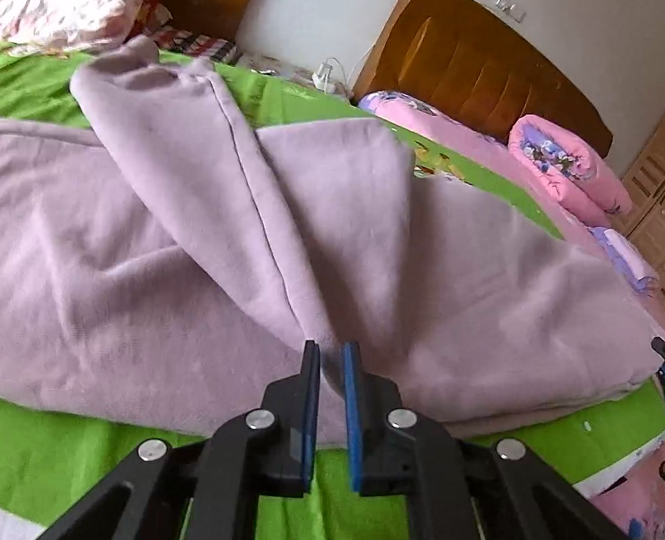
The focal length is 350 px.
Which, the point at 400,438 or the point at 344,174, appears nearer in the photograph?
the point at 400,438

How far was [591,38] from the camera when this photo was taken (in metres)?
1.351

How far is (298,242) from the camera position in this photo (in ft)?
0.574

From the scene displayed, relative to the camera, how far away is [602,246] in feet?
4.246

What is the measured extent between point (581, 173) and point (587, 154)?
0.323 ft

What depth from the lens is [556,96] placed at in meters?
1.571

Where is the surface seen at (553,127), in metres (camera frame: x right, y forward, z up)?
(1.095, 1.382, 0.705)

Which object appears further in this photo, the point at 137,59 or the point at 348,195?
the point at 137,59

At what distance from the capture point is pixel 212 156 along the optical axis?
21.6 centimetres

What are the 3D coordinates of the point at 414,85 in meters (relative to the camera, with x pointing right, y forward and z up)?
(0.372, 1.409, 0.836)

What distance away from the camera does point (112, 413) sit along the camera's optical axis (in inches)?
4.54

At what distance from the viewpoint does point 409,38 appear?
4.258 ft

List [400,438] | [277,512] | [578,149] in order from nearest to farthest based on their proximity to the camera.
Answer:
[400,438] < [277,512] < [578,149]

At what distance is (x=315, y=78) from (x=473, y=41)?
31.22 inches

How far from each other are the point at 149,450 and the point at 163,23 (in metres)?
1.617

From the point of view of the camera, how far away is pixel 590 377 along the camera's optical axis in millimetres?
230

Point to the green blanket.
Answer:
(23, 438)

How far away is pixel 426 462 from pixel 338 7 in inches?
67.27
